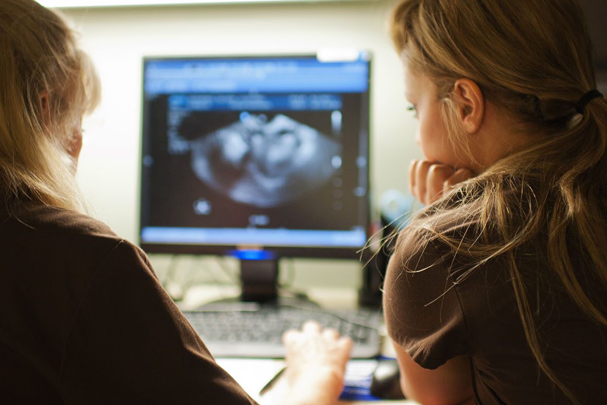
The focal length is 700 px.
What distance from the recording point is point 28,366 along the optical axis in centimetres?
71

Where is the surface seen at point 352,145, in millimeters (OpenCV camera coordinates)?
(105, -122, 1499)

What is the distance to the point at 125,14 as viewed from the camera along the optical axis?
5.80 ft

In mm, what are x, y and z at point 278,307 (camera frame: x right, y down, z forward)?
(-53, 226, 1498)

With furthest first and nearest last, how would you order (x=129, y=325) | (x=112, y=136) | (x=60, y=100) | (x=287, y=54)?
(x=112, y=136)
(x=287, y=54)
(x=60, y=100)
(x=129, y=325)

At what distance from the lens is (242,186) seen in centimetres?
154

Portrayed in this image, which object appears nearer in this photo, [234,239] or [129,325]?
[129,325]

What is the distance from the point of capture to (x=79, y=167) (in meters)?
1.81

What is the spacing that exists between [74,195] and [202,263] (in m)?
0.94

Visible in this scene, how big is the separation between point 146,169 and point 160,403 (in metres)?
0.93

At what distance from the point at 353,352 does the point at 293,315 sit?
242 mm

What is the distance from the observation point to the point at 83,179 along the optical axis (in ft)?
5.98

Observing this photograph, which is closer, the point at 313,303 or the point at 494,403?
the point at 494,403

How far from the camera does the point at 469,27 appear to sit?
0.93m

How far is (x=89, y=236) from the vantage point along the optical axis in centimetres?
74

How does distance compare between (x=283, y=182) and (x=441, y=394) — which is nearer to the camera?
(x=441, y=394)

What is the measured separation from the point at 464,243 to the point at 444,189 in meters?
0.27

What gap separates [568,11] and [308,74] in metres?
0.67

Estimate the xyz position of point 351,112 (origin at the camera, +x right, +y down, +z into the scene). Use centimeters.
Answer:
(10, -19, 150)

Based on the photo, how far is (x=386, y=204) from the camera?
5.03 ft

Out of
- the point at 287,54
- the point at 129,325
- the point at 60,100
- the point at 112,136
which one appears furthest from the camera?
the point at 112,136

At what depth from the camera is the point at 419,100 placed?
3.41ft

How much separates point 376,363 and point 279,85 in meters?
0.66
